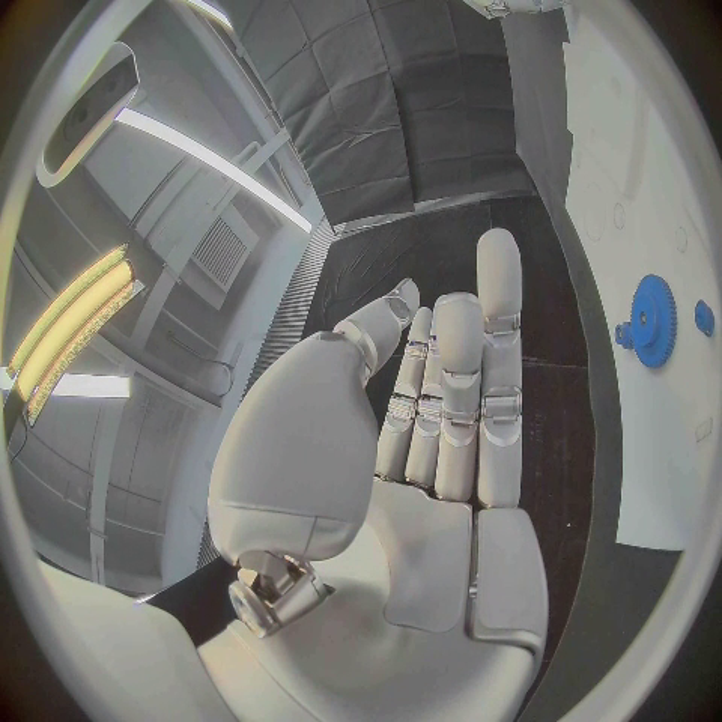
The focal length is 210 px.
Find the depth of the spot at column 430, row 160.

84.9 centimeters

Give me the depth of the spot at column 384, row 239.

109.7 centimeters

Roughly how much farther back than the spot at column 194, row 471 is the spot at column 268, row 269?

72.3 centimeters

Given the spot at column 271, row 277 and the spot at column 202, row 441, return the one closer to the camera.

The spot at column 202, row 441

